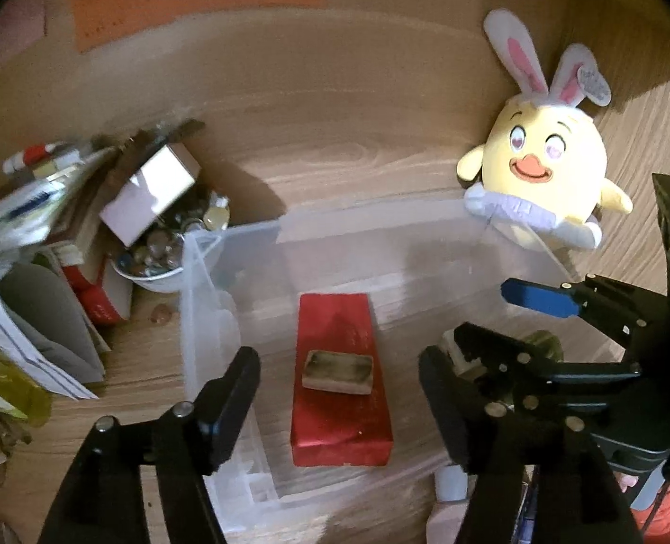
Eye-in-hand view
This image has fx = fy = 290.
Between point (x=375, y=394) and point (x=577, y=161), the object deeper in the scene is point (x=577, y=161).
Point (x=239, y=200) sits 10.8 inches from the camera.
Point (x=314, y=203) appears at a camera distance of 12.2 inches.
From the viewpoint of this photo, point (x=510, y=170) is 9.9 inches away.
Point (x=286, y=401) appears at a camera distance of 7.0 inches.
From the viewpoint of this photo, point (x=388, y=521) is 5.0 inches away.
